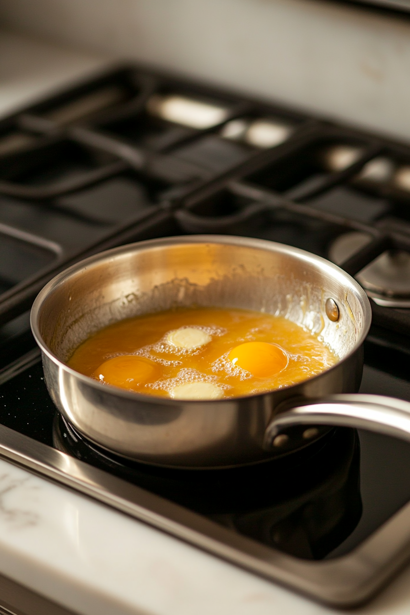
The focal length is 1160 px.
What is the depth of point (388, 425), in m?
0.479
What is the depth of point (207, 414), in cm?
51.0
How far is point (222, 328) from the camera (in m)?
0.644
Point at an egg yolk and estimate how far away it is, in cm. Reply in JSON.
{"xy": [126, 371], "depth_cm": 59.2}
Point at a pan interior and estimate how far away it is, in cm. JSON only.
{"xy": [200, 287], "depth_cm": 66.2}
